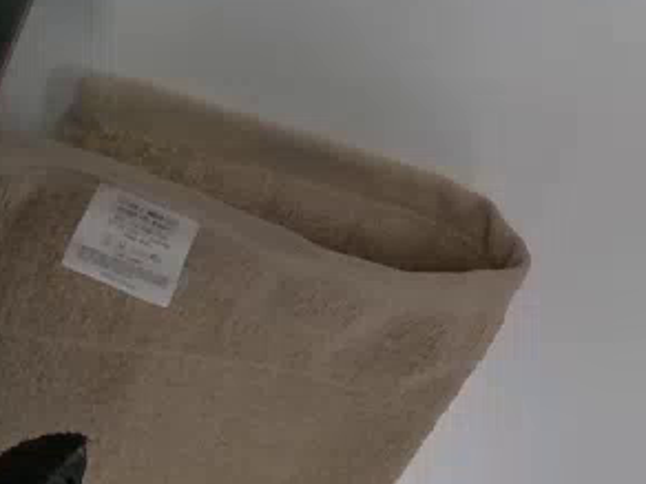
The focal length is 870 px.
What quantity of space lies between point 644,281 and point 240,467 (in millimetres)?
166

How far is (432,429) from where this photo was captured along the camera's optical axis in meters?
0.315

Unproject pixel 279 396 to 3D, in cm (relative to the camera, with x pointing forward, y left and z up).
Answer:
(29.6, 1.4, -5.1)

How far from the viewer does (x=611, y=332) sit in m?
0.338

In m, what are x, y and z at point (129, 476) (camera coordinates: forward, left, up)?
(0.298, 0.063, -0.077)

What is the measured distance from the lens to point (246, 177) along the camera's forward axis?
0.839 ft

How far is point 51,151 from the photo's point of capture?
230 mm

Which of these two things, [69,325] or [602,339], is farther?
[602,339]

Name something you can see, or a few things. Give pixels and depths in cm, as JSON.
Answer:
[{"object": "towel", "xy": [235, 374], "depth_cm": 28.7}]

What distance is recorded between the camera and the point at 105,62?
22.8 cm

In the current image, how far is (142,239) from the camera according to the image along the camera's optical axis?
251 millimetres

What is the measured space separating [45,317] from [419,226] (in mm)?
114

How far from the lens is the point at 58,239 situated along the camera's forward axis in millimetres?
246

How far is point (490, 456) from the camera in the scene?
1.180 feet

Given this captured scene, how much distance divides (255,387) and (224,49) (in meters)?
0.115

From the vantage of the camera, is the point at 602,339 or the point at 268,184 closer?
the point at 268,184

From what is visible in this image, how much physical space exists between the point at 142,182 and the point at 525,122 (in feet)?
0.388

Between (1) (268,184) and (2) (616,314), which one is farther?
(2) (616,314)
